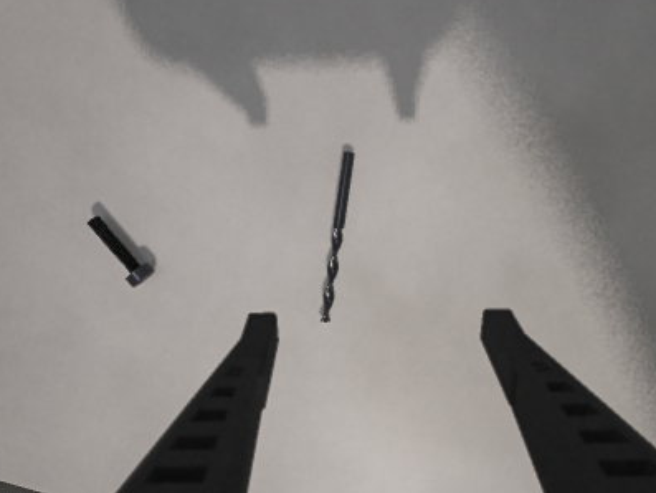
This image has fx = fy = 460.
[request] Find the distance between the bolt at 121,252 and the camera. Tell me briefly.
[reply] The bolt at 121,252 sits 20.0 cm from the camera.
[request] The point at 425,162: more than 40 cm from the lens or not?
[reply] no
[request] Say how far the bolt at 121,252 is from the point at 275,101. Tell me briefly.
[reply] The distance from the bolt at 121,252 to the point at 275,101 is 9.3 cm.
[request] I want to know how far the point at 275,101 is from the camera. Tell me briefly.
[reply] The depth of the point at 275,101 is 19.8 cm.
